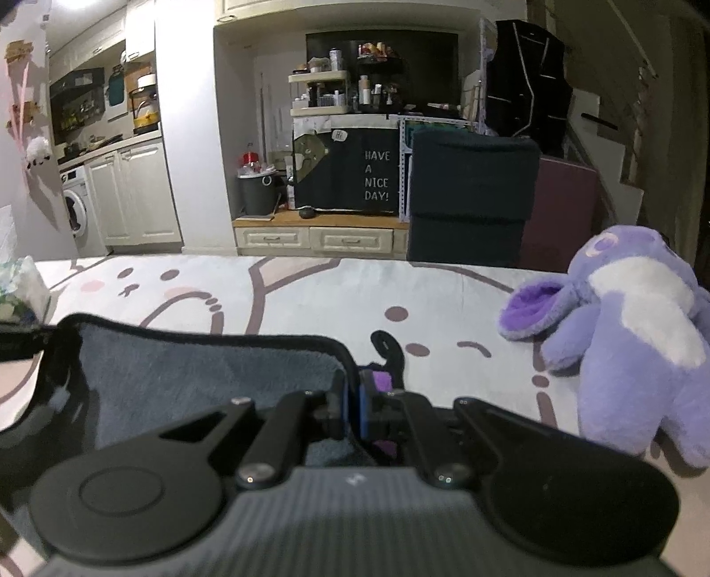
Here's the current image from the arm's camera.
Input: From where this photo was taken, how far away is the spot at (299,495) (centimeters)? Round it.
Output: 5
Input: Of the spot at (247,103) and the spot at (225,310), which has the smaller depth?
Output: spot at (225,310)
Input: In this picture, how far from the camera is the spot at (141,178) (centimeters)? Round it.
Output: 183
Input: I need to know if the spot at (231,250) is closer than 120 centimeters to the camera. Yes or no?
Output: No.
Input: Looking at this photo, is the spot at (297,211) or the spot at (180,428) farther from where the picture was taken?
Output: spot at (297,211)
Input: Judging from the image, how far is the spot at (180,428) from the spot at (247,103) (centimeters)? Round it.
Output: 231
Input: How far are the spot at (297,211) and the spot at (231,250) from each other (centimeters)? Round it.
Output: 51
